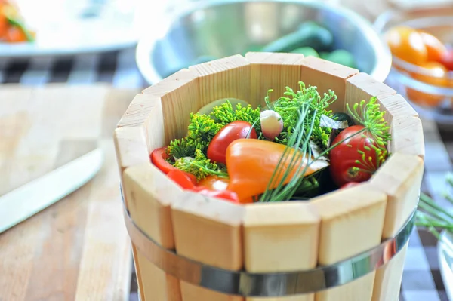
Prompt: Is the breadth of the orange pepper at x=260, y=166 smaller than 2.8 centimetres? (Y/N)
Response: N.

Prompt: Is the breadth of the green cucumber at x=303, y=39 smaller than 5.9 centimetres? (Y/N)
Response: Y.

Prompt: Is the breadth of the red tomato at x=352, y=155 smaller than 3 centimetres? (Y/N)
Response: N.

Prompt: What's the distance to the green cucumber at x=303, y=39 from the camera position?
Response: 122.0 centimetres.

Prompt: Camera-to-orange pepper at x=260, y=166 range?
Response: 68.7 centimetres.

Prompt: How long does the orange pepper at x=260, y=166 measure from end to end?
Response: 8.2 centimetres.

